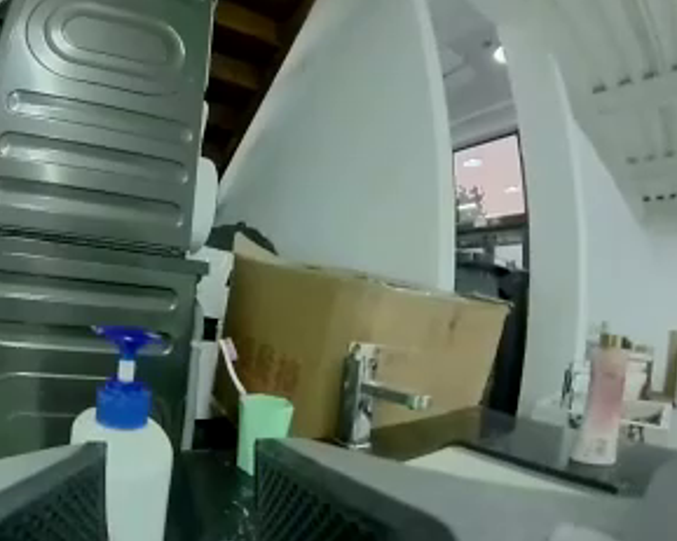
The spot at <347, 104> has a depth from the camera of 63.0 inches.
The bottle at pixel <122, 521> has a depth from the camera of 5.1 inches.
The spot at <455, 137> has a depth from the camera of 197.5 inches.
